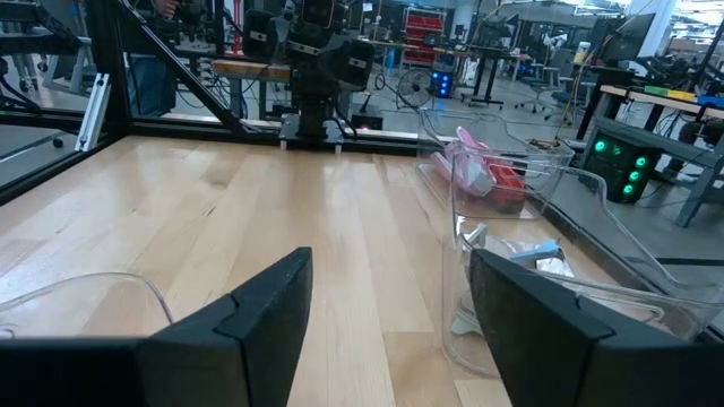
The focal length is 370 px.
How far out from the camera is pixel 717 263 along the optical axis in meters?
2.202

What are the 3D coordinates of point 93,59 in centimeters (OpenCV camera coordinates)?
(-46.7, -25.0, 63.5)

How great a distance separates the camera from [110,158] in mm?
577

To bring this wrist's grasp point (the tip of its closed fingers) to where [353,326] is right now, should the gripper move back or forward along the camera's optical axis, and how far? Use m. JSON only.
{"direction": "forward", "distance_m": 0.202}

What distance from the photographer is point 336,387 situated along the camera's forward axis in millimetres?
256

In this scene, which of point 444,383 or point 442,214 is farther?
point 442,214

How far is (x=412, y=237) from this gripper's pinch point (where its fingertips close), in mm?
353

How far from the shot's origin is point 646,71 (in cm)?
333.6

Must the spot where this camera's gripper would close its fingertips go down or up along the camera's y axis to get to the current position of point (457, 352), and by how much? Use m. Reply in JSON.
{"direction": "down", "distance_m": 0.104}

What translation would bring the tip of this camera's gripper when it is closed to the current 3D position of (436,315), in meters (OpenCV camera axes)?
(0.059, 0.086, 0.225)

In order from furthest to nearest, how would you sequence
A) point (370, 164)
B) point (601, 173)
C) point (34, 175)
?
point (601, 173), point (370, 164), point (34, 175)

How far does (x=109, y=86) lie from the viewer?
2.101ft

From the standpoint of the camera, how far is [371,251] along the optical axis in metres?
0.421

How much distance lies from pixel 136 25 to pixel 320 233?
0.503 metres

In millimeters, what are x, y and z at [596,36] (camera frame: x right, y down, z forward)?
(2321, -1623, 3562)

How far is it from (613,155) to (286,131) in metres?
3.263

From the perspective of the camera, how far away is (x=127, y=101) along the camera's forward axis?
66.5cm

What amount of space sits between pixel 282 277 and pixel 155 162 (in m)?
0.595

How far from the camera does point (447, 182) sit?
624mm

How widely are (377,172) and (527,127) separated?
436.7 cm

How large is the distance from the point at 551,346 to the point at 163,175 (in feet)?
1.905

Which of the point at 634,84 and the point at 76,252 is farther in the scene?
the point at 634,84

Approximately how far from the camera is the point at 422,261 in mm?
412

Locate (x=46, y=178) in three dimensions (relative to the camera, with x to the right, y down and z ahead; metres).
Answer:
(-0.429, -0.033, 0.497)

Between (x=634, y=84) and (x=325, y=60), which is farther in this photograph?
(x=634, y=84)

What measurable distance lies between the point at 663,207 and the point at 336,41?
3484 mm

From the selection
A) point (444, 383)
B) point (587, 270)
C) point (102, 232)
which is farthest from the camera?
point (587, 270)
